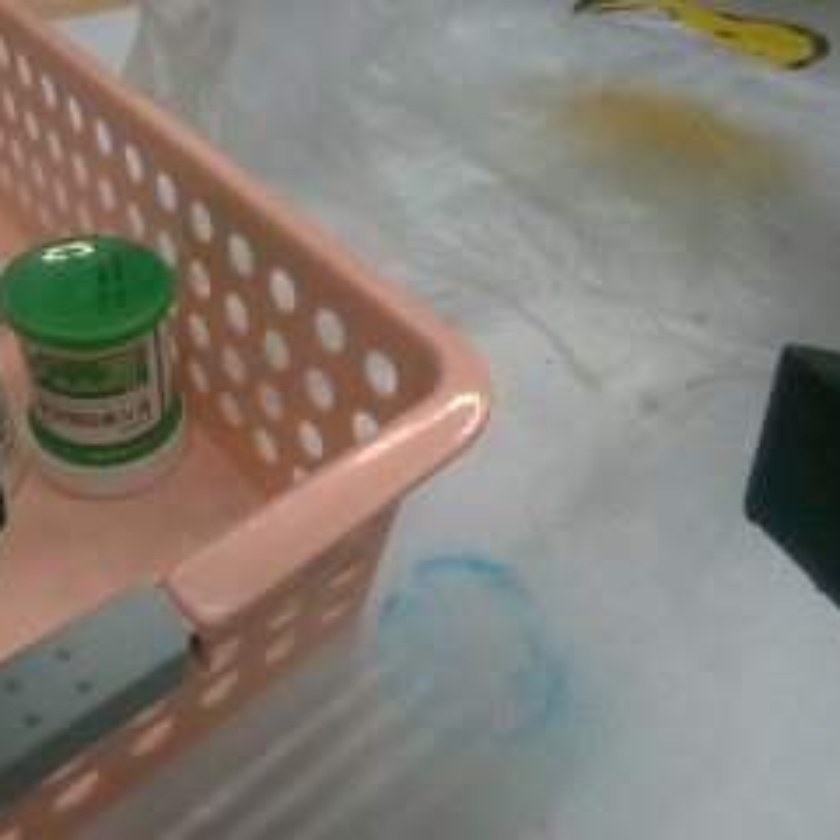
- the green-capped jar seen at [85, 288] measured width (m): 0.032
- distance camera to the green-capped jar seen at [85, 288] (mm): 172
